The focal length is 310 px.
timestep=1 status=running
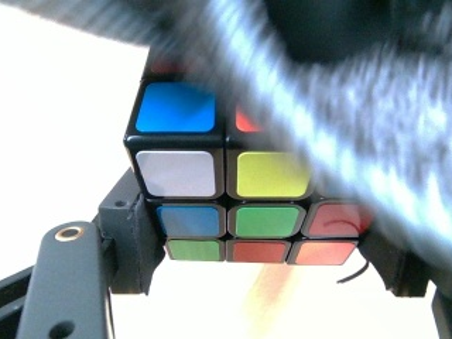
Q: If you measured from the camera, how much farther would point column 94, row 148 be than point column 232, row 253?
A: 12.5 cm.
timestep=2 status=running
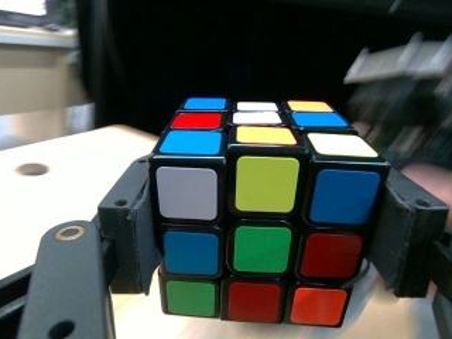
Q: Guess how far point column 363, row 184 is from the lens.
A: 8.1 cm.
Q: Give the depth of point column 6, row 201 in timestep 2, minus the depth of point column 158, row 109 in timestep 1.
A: 30.1 cm.
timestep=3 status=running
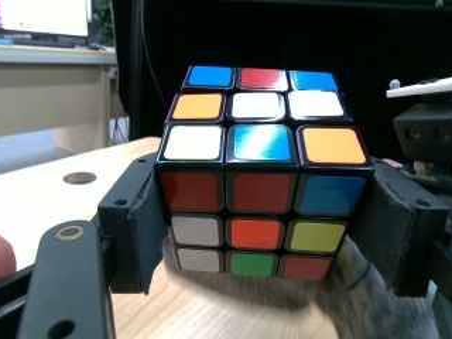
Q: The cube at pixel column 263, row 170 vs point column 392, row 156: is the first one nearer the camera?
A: Yes.
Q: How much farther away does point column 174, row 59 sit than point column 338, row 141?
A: 140.5 cm.
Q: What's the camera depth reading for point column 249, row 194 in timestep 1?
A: 7.6 cm.
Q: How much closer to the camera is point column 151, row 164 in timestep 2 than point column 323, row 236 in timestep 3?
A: 2.2 cm.
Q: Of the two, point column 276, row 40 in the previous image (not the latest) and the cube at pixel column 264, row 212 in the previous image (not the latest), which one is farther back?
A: Point column 276, row 40 in the previous image (not the latest).
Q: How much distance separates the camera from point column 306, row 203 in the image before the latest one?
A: 8.4 cm.
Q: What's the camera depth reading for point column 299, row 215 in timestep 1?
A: 8.3 cm.
